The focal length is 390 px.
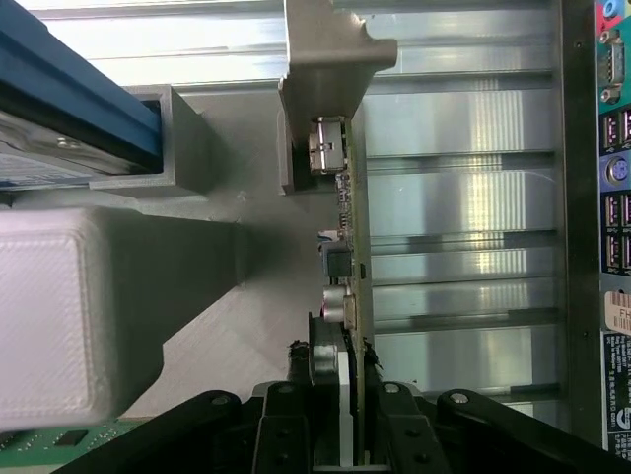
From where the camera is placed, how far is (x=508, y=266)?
193mm

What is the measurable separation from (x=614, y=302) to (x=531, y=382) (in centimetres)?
5.6

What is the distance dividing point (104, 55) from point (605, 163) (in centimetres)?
24.0

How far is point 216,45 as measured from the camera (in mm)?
189

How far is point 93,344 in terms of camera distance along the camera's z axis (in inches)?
1.87

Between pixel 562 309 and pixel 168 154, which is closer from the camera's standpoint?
pixel 168 154

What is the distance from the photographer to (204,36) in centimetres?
18.9

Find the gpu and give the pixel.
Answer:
(357, 227)

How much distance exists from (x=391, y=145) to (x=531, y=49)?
8.4 centimetres

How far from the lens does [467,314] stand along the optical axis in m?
0.19

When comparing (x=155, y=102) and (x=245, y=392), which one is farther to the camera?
(x=245, y=392)

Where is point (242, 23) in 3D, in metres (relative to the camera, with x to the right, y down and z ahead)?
(-0.036, -0.107, 0.189)

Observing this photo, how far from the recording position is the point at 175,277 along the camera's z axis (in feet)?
0.25

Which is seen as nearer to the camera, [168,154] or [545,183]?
[168,154]

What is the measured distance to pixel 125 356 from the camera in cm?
5.1

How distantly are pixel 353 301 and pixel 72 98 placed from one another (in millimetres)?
95

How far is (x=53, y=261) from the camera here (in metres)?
0.05

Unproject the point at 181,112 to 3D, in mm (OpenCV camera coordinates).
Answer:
(-53, -52, 155)
